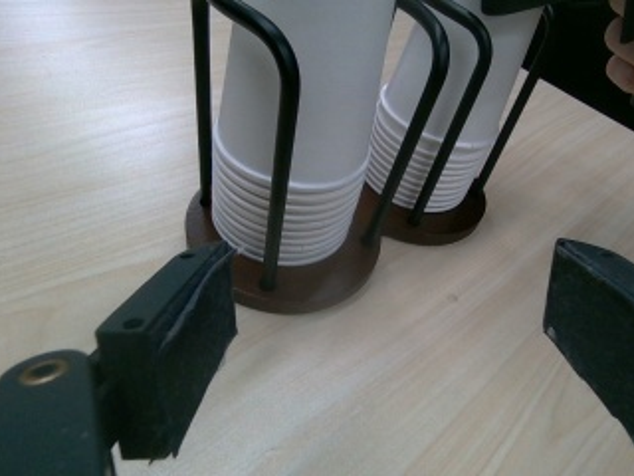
Q1. Who's farther from the camera here, the spot at (193,147) or the spot at (183,40)?
A1. The spot at (183,40)

Q2. whats closer to the camera the spot at (282,22) or the spot at (159,401)
A2. The spot at (159,401)

Q3. Need to know the nearer one: the spot at (361,415) or the spot at (367,62).
A3. The spot at (367,62)

Q4. How far into the scene is the spot at (298,191), counting from the camera?
A4. Roughly 0.184 m

Q5. The spot at (193,147) is how far from the spot at (282,22)?
A5. Roughly 0.163 m

Q6. how far is it the spot at (159,401) to the spot at (298,191)
A6. Roughly 0.125 m

